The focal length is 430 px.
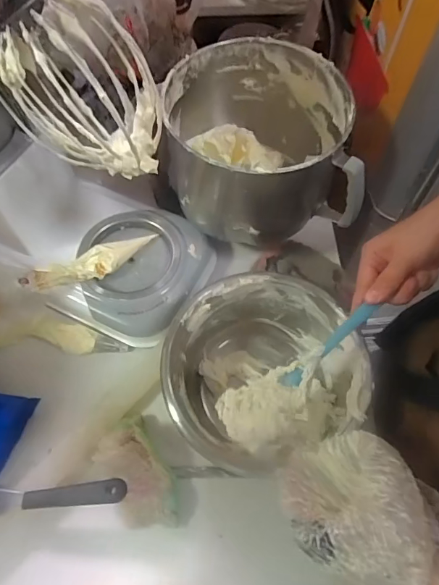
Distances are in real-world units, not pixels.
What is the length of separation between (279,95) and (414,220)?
30.8 centimetres

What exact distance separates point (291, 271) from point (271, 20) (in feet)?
1.389

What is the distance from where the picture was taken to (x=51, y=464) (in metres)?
0.495

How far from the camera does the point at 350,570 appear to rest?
13.34 inches

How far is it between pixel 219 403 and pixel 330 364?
0.160m

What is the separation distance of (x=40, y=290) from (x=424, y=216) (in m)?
0.466

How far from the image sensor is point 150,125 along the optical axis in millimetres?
438

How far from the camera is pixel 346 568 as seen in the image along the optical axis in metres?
0.340

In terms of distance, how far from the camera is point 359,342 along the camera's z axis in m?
0.484

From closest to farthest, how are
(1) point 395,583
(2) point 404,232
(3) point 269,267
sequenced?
(1) point 395,583, (2) point 404,232, (3) point 269,267

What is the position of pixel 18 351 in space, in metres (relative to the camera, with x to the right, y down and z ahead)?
(-0.270, 0.079, 0.578)

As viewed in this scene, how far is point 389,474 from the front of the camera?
0.354 m

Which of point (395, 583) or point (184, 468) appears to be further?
point (184, 468)

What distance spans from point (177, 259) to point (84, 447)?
274mm

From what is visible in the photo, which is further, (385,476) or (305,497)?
(305,497)

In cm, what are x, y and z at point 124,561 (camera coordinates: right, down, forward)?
(-10.5, 29.8, 47.5)

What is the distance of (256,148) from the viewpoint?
641 mm

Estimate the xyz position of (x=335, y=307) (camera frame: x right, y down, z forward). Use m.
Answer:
(0.139, 0.018, 0.514)

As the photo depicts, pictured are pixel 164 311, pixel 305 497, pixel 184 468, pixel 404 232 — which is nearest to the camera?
pixel 305 497

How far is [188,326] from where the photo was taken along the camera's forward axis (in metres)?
0.516

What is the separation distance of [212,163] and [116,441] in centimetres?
33.3

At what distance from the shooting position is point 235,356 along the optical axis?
22.95 inches

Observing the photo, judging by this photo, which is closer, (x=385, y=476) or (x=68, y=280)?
(x=385, y=476)
